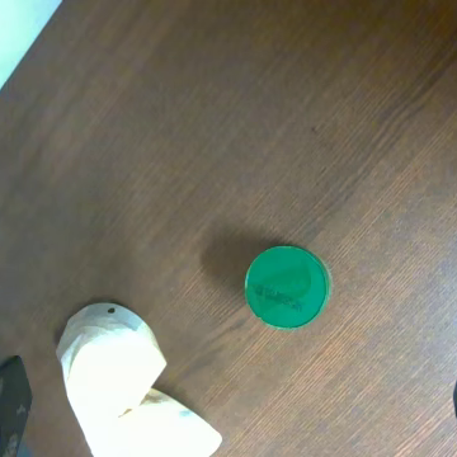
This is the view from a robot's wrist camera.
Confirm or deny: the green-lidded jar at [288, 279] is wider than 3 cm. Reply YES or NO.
YES
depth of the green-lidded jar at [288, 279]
around 32.7 cm
